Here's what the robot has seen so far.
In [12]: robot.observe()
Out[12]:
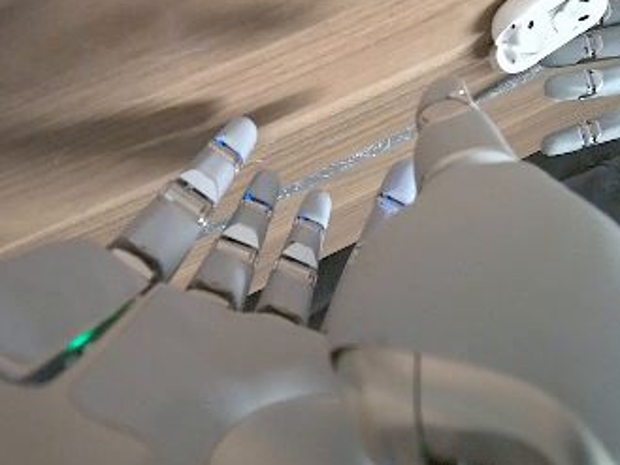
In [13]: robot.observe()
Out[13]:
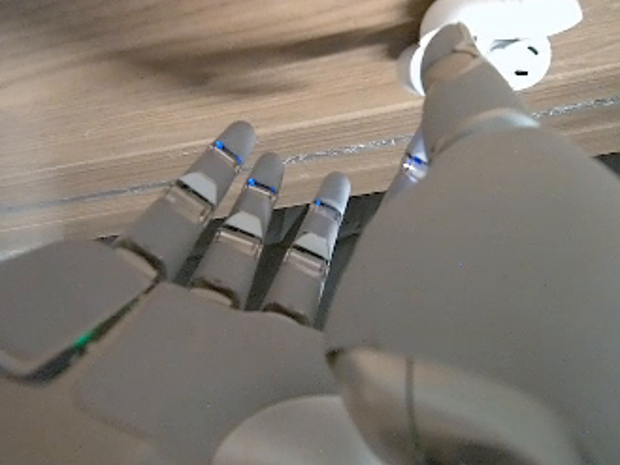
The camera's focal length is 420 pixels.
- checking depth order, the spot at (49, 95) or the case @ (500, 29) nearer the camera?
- The case @ (500, 29)
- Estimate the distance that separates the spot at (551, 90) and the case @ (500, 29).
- 155 mm
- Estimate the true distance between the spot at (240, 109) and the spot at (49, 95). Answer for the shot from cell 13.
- 92 mm
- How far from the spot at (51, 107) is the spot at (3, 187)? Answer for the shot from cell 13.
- 163 mm
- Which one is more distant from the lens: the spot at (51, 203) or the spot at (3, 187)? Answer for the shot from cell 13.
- The spot at (51, 203)
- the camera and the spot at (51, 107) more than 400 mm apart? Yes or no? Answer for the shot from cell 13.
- No
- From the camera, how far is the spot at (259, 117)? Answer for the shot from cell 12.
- 214 mm
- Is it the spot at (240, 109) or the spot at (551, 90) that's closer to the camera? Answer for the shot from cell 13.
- The spot at (240, 109)
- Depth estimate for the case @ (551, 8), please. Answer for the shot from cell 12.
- 220 mm
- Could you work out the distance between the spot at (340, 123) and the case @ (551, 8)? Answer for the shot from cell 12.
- 125 mm
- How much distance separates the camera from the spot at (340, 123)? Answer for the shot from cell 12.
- 258 mm
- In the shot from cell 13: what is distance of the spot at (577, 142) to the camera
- 459 mm
